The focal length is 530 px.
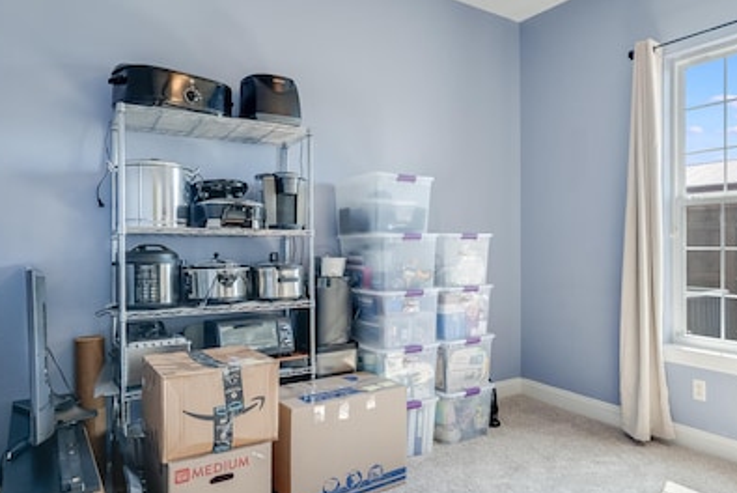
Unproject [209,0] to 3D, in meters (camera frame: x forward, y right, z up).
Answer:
(3.07, -0.84, 1.34)

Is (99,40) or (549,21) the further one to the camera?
(549,21)

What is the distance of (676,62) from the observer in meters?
3.02

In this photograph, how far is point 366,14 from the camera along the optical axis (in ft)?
11.6

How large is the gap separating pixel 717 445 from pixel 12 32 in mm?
4109

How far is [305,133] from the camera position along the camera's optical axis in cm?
293

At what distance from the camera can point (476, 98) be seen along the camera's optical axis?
3984 millimetres

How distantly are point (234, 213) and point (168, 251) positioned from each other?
1.08 feet

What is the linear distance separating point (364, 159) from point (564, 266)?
164 centimetres

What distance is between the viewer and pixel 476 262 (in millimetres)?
3352

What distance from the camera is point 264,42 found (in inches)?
126

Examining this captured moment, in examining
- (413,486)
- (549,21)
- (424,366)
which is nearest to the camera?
(413,486)

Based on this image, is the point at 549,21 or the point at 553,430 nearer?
the point at 553,430

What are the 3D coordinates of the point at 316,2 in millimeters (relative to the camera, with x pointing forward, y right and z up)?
(3359, -296, 1502)

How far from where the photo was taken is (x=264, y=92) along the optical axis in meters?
2.77

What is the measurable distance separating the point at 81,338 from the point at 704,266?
134 inches

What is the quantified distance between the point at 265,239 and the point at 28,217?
1.08m

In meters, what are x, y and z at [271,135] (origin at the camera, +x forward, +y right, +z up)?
(3.01, -0.50, 0.61)

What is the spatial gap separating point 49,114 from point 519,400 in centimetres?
341

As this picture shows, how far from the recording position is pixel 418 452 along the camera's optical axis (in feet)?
9.82

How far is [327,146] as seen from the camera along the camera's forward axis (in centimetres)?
340

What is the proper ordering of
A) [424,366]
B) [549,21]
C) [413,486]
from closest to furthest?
[413,486] < [424,366] < [549,21]
